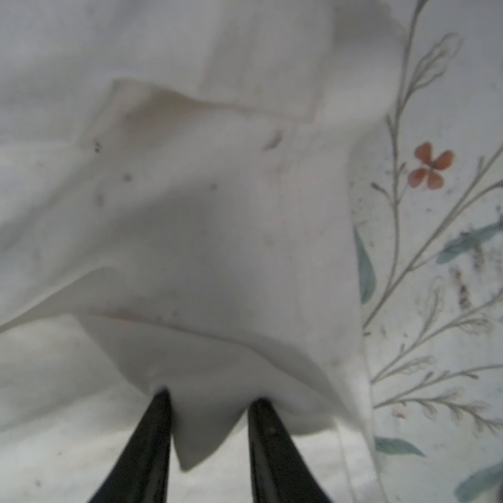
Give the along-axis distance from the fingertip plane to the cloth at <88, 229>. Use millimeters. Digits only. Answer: 14
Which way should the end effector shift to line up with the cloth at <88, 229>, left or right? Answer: left
